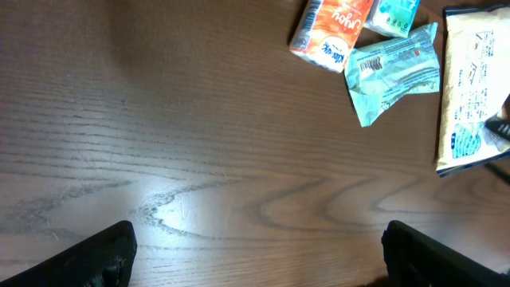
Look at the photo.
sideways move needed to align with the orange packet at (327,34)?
The TCP must translate sideways to align with the orange packet at (327,34), by 6.0 cm right.

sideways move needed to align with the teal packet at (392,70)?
The TCP must translate sideways to align with the teal packet at (392,70), by 13.9 cm right.

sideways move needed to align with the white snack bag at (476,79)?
The TCP must translate sideways to align with the white snack bag, by 29.1 cm right.

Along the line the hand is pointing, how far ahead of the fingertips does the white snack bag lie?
Only counting the approach direction, the white snack bag is forward of the fingertip plane by 27.2 cm.

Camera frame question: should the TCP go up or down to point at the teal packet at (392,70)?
To be aimed dead at the teal packet at (392,70), I should move in my camera view up.

